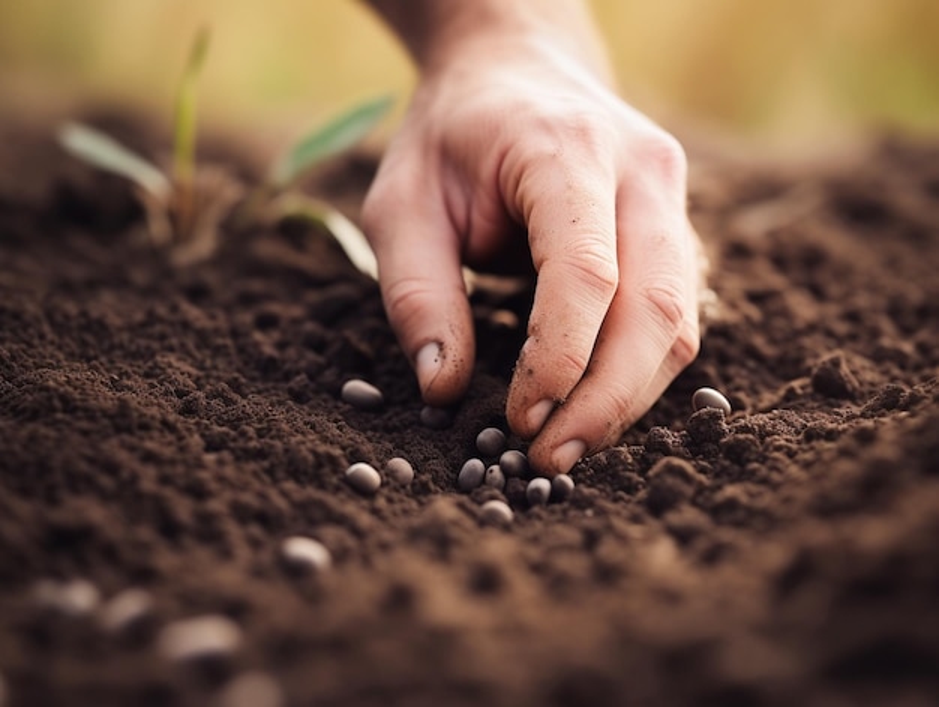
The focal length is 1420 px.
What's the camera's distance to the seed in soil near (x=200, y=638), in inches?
Maybe 11.4 in.
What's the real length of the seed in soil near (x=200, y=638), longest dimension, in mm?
About 17 mm, I think.
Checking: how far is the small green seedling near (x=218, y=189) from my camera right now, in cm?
Somewhere near 49.9 cm.
